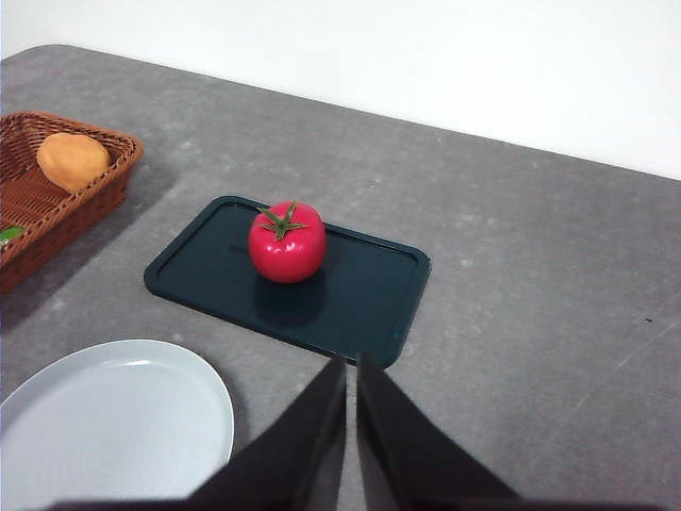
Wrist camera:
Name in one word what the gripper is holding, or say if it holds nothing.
nothing
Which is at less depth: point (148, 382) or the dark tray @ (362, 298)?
Point (148, 382).
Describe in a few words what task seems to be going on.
picking or placing toy food
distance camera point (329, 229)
Around 55.3cm.
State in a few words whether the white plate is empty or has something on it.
empty in view
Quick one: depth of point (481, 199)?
Around 61.8cm.
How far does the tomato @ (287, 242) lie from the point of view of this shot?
Around 45.3cm.
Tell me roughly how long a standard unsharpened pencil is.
A standard unsharpened pencil is about 19 centimetres long.
